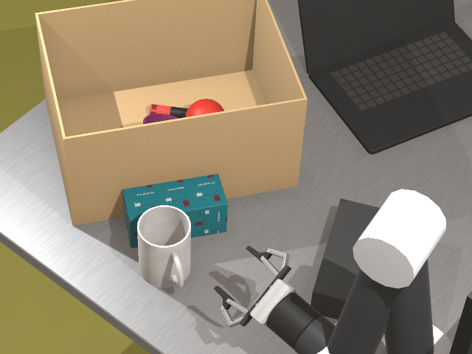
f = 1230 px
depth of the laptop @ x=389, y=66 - 2.36 m
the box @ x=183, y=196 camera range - 2.05 m
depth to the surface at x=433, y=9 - 2.41 m
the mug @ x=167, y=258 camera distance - 1.96 m
